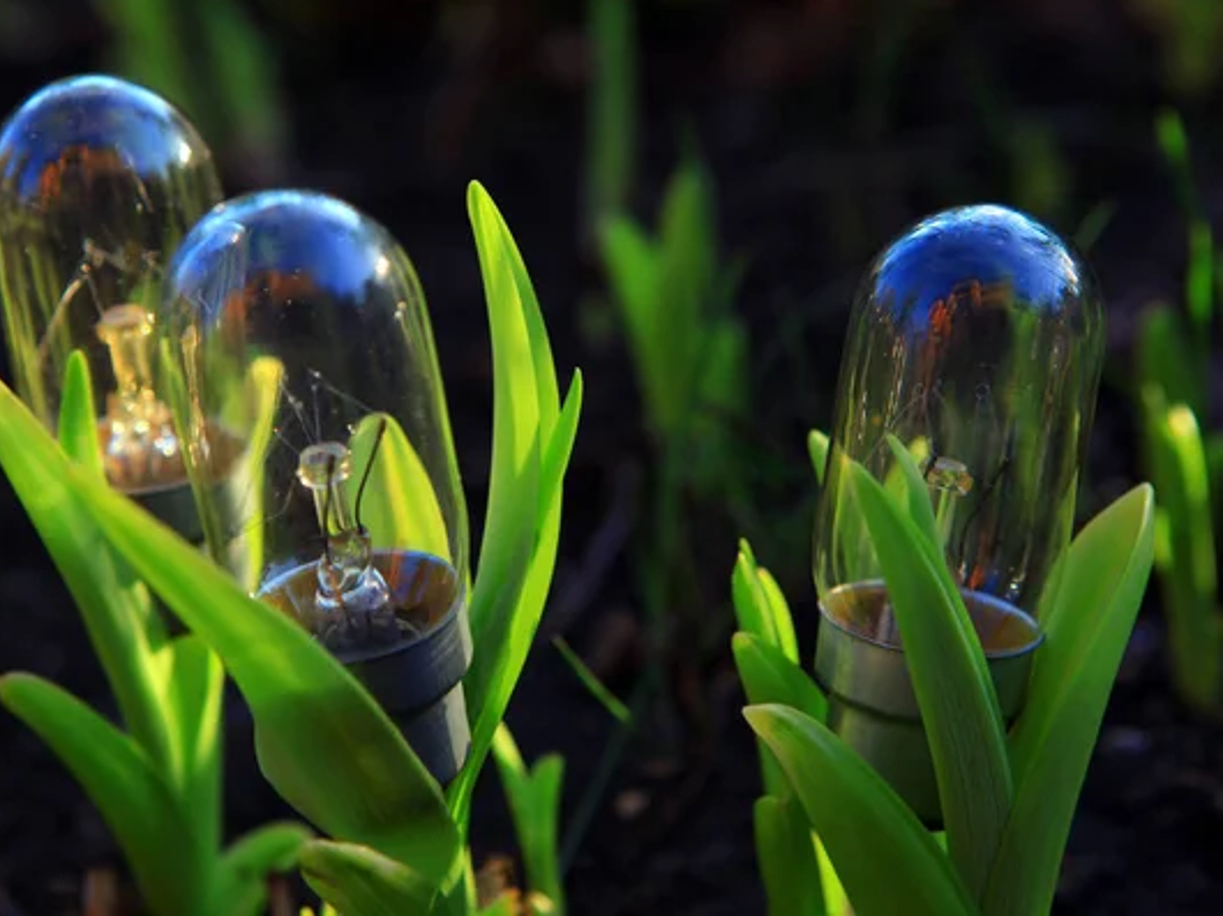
From the image, the width of the metal lamp base at [891, 691] is estimated at 1.6 cm.
From the image, the width of the cylindrical glass cover at [314, 418] is estimated at 1.9 cm.
The real-world length of the cylindrical glass cover at [314, 418] comes to approximately 3.5 cm.
